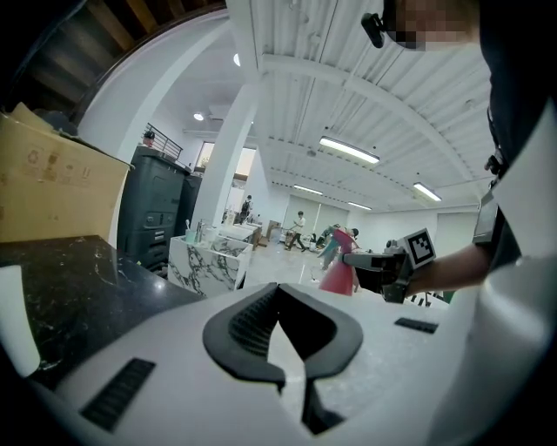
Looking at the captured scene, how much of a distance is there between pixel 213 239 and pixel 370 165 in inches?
149.62

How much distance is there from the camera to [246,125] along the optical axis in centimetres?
130.2

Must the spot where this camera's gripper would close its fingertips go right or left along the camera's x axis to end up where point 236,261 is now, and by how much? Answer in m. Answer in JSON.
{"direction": "left", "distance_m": 0.238}

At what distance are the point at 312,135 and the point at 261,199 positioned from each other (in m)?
2.646

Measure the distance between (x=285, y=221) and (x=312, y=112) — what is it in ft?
10.423

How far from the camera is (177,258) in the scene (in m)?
0.658

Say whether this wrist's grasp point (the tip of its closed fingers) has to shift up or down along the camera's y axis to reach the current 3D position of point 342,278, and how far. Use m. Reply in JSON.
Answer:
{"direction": "down", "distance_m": 0.065}

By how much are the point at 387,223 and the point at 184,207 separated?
19.199 ft

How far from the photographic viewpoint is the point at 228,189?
1.362 m

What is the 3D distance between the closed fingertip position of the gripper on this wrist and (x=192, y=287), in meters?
0.854

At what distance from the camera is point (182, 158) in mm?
4071

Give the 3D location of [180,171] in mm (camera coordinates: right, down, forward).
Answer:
(-859, -437, 953)

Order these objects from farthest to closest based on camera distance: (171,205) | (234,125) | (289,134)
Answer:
(289,134) → (234,125) → (171,205)

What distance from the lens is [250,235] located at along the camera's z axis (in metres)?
2.072

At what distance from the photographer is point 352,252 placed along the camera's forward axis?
25.9cm

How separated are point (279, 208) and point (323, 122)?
2983 millimetres

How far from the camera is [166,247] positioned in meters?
0.962

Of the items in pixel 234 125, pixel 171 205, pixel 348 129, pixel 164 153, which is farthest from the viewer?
pixel 348 129

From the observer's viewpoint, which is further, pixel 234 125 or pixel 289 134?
pixel 289 134

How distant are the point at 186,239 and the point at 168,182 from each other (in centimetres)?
53.1

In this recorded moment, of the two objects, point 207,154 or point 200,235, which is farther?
point 207,154

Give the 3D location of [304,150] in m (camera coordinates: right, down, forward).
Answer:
(0.630, -1.752, 2.990)

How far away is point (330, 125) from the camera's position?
1.978m

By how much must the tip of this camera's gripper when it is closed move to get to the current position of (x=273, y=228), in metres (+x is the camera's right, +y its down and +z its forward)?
(-0.179, 0.212, 4.370)

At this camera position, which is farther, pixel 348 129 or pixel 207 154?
pixel 207 154

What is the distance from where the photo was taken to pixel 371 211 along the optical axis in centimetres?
450.8

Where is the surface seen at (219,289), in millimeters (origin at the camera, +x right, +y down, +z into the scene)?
(-349, 407, 687)
